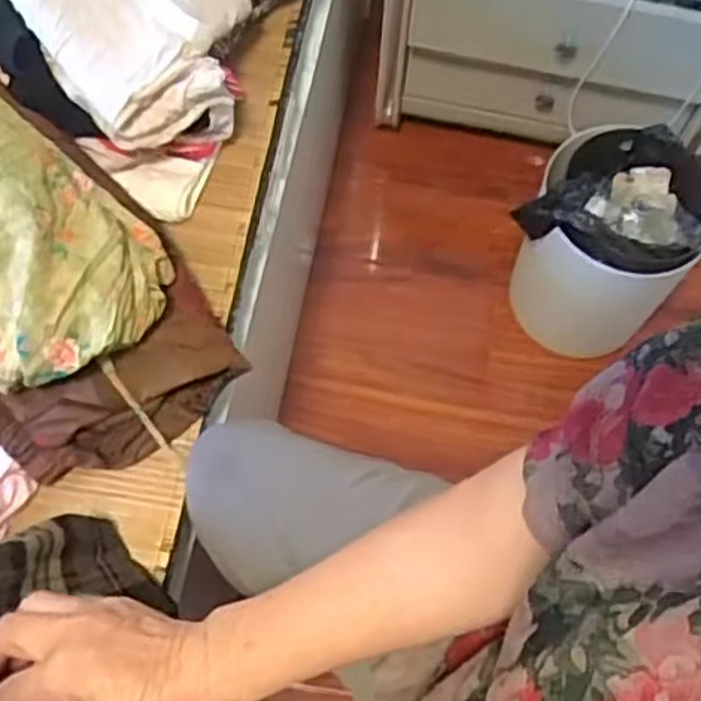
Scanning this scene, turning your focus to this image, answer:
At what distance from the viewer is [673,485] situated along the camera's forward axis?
0.273m

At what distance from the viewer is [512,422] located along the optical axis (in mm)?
1129

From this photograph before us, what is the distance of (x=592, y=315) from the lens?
1187 millimetres

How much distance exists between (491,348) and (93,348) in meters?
0.684

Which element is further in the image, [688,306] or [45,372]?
[688,306]

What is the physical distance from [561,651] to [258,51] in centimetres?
74.6

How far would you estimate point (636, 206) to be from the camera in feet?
3.470

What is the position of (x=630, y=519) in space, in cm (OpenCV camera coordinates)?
(9.6, 5.8, 28.8)

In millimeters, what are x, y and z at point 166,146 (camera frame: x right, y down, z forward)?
(-169, -187, 783)

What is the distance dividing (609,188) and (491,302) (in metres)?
0.249

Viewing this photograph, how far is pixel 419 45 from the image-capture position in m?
1.128

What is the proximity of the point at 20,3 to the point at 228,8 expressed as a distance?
7.39 inches

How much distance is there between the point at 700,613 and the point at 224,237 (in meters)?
0.611

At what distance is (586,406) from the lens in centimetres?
37.7

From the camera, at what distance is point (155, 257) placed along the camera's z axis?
68.8 centimetres

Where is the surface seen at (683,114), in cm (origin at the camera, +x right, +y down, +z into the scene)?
(45.1, -31.9, 113.3)

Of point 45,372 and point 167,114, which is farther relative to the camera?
point 167,114

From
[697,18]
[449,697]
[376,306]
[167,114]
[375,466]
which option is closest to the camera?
[449,697]

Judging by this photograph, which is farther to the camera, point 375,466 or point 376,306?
point 376,306

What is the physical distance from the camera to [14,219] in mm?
642

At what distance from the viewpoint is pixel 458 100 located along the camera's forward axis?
4.090 feet

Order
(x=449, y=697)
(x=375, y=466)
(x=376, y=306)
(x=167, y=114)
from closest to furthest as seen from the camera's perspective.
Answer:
(x=449, y=697), (x=375, y=466), (x=167, y=114), (x=376, y=306)

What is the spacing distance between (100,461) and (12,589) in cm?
15.0
